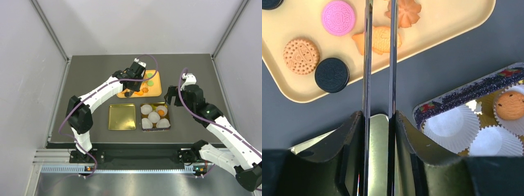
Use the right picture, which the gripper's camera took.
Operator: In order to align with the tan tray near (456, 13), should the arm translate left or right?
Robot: Right.
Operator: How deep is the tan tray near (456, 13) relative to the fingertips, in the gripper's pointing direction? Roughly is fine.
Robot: 16 cm.
